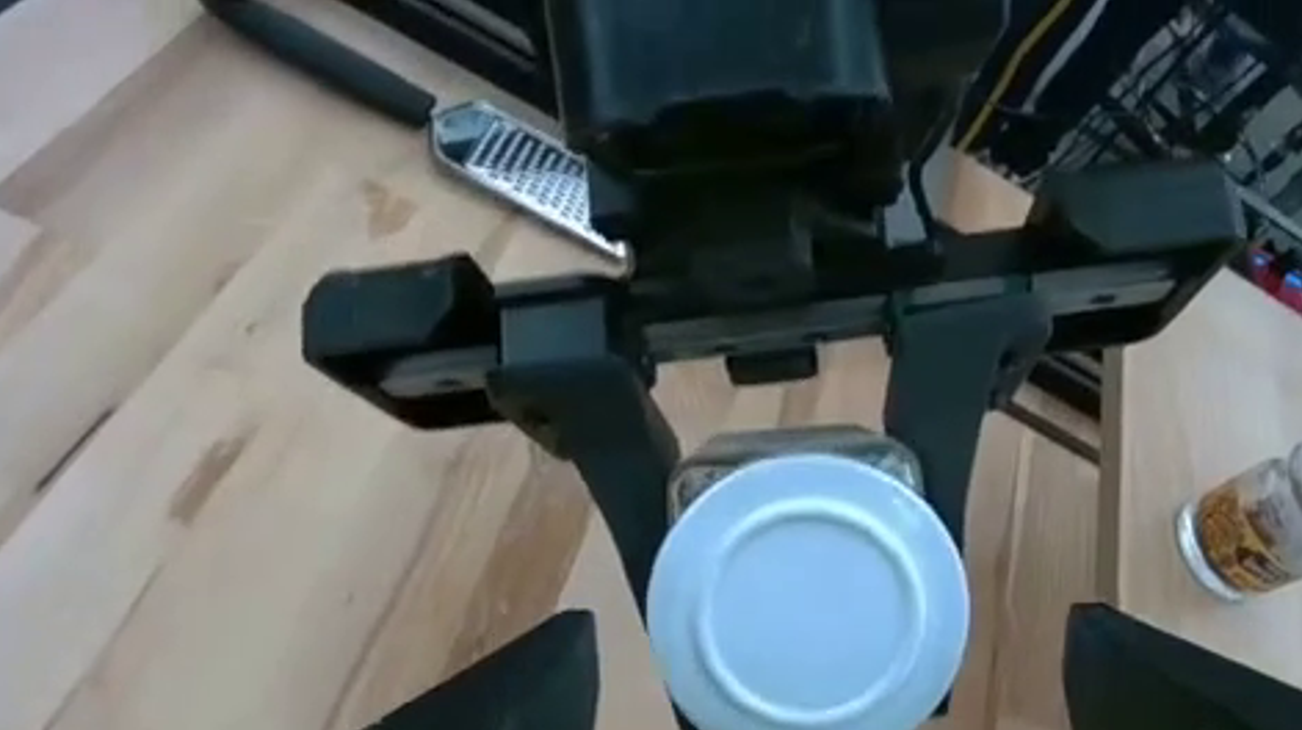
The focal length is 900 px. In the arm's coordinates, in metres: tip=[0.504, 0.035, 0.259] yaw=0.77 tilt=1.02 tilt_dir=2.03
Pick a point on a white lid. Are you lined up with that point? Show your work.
White lid: pixel (805, 579)
Spot straight below the gripper: (778, 692)
Error right in the image ≈ 0.001 m
Error up in the image ≈ 0.013 m
Image right, in the arm's axes = (cos(yaw), sin(yaw)) = (cos(0.77), sin(0.77)) = (0.718, 0.696)
Image up, in the arm's axes = (-sin(yaw), cos(yaw)) = (-0.696, 0.718)
Move = error right · image right + error up · image up = 0.001 · (0.718, 0.696) + 0.013 · (-0.696, 0.718) = (-0.008, 0.010) m
New position = tip + move = (0.504, 0.035) + (-0.008, 0.010) = (0.496, 0.045) m
Distance to move = √((-0.008)² + 0.010²) = 0.013 m
Lined up (within 0.02 m)? 0.013 < 0.02, so yes
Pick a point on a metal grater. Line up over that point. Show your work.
Metal grater: pixel (493, 147)
Spot straight below the gripper: (778, 692)
Error right in the image ≈ -0.049 m
Error up in the image ≈ 0.363 m
Image right, in the arm's axes = (cos(yaw), sin(yaw)) = (cos(0.77), sin(0.77)) = (0.718, 0.696)
Image up, in the arm's axes = (-sin(yaw), cos(yaw)) = (-0.696, 0.718)
Move = error right · image right + error up · image up = -0.049 · (0.718, 0.696) + 0.363 · (-0.696, 0.718) = (-0.288, 0.227) m
New position = tip + move = (0.504, 0.035) + (-0.288, 0.227) = (0.216, 0.262) m
Distance to move = √((-0.288)² + 0.227²) = 0.367 m
Lined up already (within 0.02 m)? 0.367 ≥ 0.02, so no
